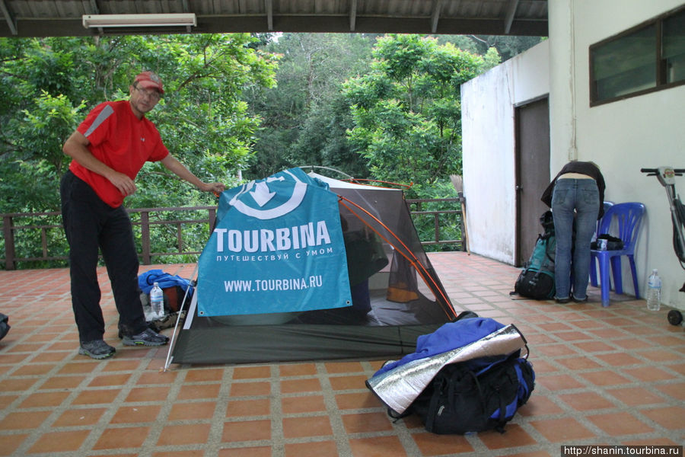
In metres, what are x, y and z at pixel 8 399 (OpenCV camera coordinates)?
(-1.68, 0.86, 2.67)

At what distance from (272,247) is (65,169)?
7977 millimetres

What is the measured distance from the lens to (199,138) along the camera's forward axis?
10.3 m

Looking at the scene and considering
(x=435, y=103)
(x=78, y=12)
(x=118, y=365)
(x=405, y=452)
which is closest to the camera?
(x=405, y=452)

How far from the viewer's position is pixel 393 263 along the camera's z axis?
3.40 metres

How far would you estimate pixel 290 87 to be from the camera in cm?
2334

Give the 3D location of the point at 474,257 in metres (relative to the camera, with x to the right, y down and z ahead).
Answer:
(1.75, 0.39, 7.04)

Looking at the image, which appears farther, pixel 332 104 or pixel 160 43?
pixel 332 104

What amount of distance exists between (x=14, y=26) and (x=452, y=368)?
579 cm

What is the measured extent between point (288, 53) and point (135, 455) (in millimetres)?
24680

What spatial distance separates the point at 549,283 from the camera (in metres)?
4.42

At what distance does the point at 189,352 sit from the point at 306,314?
711 millimetres

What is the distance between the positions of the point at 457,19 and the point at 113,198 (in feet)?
14.5

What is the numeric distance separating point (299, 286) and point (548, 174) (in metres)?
3.57

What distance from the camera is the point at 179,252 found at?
720 centimetres

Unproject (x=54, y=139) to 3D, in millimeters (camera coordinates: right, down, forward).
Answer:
(-4747, -1461, 8727)

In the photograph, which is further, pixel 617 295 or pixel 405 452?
pixel 617 295

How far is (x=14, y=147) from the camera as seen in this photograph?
975 centimetres

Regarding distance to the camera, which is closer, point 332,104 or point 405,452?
point 405,452

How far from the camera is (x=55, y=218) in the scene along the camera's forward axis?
9344 millimetres

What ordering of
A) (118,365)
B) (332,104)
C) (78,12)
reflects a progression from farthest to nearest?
(332,104)
(78,12)
(118,365)

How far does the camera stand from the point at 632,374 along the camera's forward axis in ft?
9.09

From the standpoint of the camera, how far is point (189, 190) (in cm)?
1342
